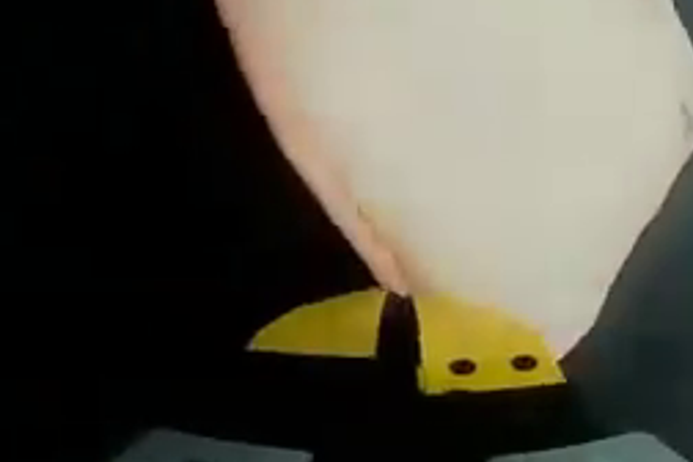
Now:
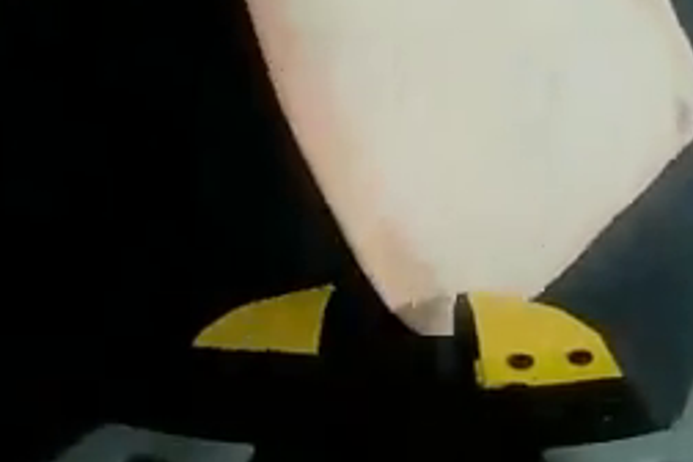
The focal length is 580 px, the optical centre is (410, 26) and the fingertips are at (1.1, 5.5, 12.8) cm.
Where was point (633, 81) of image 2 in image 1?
[636, 89]
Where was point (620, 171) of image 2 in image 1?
[627, 183]
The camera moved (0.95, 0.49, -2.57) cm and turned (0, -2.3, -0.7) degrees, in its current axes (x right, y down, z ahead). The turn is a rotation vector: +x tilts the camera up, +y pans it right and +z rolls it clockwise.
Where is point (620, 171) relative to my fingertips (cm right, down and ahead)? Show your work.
In image 1: (627, 183)
Lens distortion: too large to triangulate
Depth by eye ≈ 26.2 cm
Right of the camera ≈ 10.2 cm
Down from the camera ≈ 7.1 cm
Offset = (right, down, depth) − fingertips = (10.2, 7.1, 26.2) − (1.1, 5.5, 12.8) = (9.1, 1.6, 13.4) cm
Would the fingertips close on that exact spot? no
